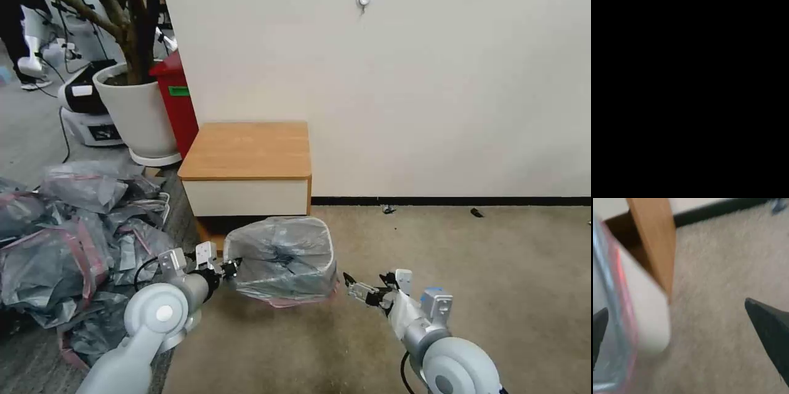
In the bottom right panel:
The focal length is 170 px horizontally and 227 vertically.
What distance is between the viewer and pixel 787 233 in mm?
659

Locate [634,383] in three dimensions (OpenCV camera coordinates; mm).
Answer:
(-165, 191, 474)

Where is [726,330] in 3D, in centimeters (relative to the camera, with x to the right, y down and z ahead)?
(10.0, 7.6, 51.7)

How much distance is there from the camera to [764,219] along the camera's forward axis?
0.713 meters

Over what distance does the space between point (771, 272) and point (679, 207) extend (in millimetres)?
404

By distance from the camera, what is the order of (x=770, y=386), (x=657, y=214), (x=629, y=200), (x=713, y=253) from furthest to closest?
(x=713, y=253)
(x=657, y=214)
(x=770, y=386)
(x=629, y=200)

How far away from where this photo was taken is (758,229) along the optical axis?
0.694 meters

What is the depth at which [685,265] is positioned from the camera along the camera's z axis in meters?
0.671

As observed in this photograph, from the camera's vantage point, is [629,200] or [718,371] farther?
[718,371]

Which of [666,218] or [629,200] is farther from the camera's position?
[666,218]

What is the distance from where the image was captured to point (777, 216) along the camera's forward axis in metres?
0.707

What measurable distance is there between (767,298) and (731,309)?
10.9cm

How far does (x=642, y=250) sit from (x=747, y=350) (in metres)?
0.450

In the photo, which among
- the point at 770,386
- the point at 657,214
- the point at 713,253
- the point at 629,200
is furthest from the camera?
the point at 713,253

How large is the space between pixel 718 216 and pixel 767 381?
52.7 cm

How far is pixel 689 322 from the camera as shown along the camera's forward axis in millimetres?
553

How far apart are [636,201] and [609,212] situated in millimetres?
65

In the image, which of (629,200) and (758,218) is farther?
(758,218)

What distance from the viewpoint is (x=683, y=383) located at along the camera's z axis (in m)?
0.459

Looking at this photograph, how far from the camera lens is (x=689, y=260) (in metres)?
0.681

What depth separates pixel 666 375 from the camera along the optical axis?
1.558 feet

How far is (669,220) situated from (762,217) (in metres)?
0.371

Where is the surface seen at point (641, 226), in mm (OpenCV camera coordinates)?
(-121, -127, 397)
